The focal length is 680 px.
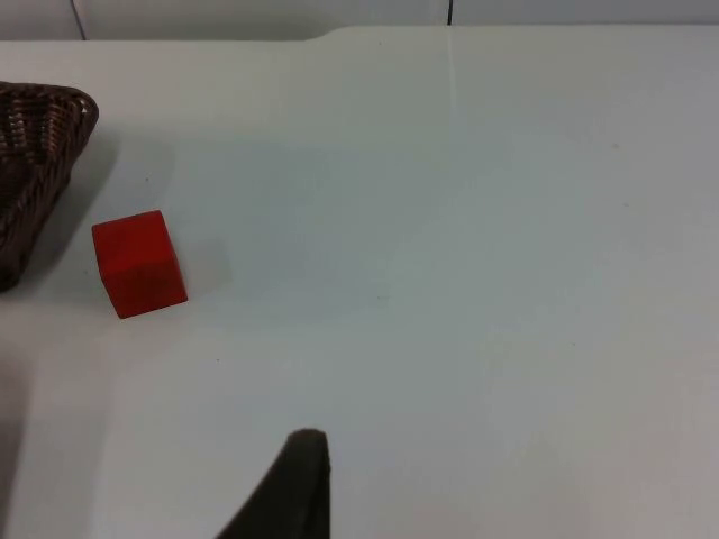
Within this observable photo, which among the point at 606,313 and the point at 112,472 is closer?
the point at 112,472

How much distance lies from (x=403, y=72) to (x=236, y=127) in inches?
6.99

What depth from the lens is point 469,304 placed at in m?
0.490

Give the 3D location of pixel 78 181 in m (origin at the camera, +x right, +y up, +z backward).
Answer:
(-0.235, 0.091, -0.581)

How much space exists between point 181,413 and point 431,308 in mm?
185

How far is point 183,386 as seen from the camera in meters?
0.450

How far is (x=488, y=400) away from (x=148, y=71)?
1.563 ft

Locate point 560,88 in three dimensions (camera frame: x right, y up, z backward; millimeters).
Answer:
(192, 192, -657)

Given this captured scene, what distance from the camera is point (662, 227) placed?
537 millimetres

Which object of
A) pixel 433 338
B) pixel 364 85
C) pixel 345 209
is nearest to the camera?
pixel 433 338

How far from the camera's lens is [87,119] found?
52.7 cm

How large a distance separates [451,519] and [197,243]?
283mm

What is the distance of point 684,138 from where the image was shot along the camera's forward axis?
60.6 centimetres

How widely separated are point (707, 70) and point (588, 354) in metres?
0.383

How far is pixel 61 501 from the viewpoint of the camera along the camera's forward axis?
40.1cm

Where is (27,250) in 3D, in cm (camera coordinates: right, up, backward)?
(-24.0, 2.8, -50.2)

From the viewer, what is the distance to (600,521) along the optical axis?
38.8cm

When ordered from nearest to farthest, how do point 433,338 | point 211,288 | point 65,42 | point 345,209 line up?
point 433,338 < point 211,288 < point 345,209 < point 65,42

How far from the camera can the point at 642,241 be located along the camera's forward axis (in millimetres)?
526

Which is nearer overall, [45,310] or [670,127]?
[45,310]

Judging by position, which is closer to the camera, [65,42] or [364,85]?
[364,85]

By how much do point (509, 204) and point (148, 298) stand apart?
0.289m

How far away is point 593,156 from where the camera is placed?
59.2 centimetres
